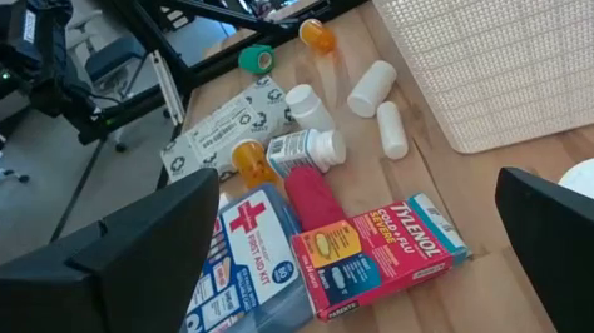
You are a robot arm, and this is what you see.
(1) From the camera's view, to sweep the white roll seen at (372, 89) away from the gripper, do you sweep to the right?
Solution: Yes
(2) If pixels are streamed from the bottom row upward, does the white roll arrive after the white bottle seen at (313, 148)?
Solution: Yes
